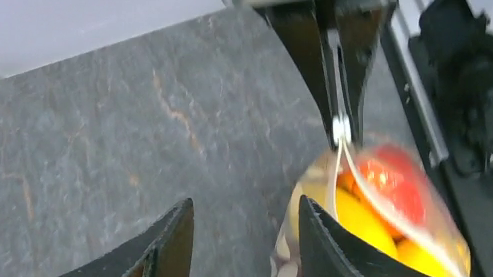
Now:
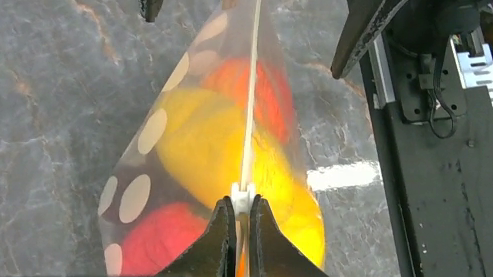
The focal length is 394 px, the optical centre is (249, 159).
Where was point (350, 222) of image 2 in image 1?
hidden
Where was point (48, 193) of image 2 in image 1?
hidden
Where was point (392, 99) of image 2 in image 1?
[446, 155]
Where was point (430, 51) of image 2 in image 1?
[474, 107]
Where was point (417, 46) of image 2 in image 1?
[461, 104]
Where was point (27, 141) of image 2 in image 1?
[136, 221]
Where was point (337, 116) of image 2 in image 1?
hidden
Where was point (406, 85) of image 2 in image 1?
[458, 141]
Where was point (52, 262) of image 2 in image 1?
out of view
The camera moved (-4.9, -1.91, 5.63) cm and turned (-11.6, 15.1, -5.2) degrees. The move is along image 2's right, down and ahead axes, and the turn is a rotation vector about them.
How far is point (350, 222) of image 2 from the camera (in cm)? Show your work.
In image 1: hidden, so can't triangulate
Depth by eye ≈ 39.2 cm
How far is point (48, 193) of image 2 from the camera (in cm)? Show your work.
In image 1: hidden, so can't triangulate
Depth by eye ≈ 39.6 cm
